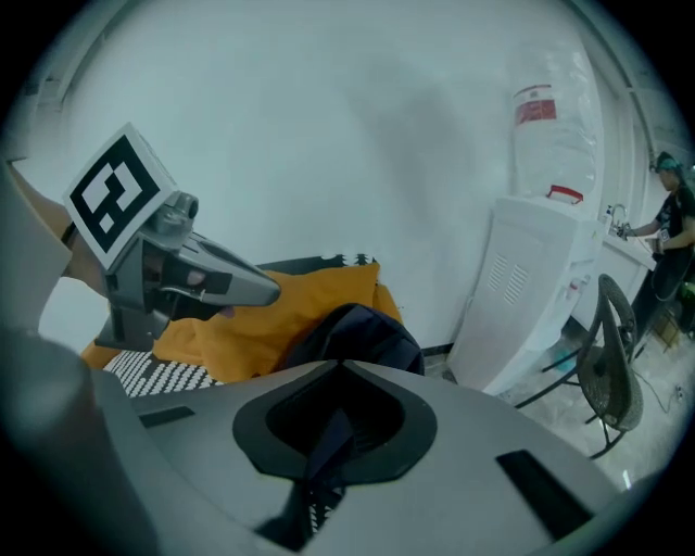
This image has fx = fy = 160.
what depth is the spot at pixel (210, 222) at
0.45 metres.
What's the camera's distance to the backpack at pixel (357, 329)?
0.26 metres.
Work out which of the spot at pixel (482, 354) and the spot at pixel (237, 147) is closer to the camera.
The spot at pixel (237, 147).
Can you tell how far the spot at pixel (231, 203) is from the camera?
0.43 metres.
